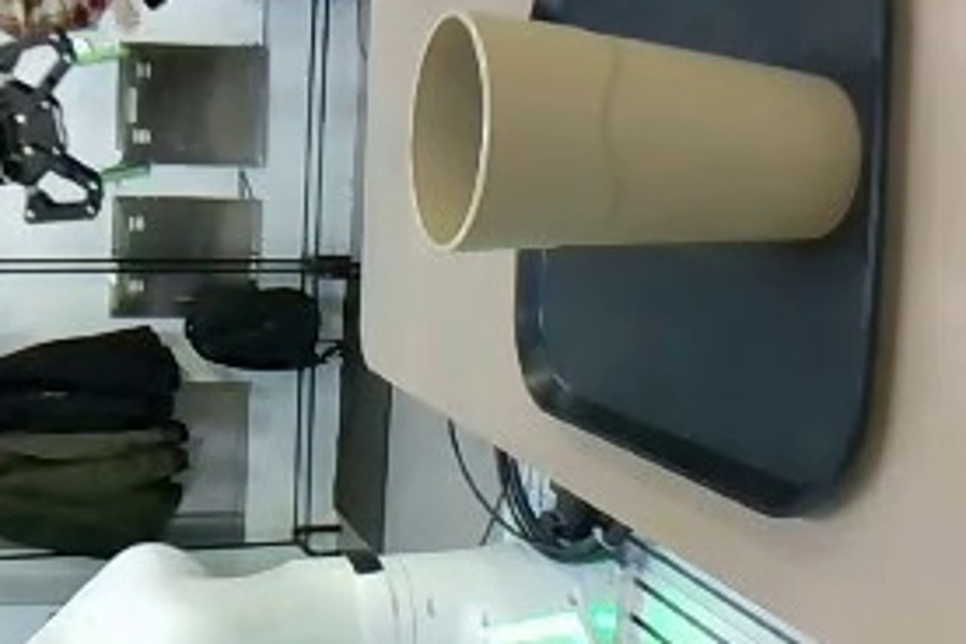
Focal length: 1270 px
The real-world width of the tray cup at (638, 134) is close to 7.5 centimetres.
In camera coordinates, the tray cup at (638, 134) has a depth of 41.8 centimetres.
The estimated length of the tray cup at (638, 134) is 17.3 centimetres.
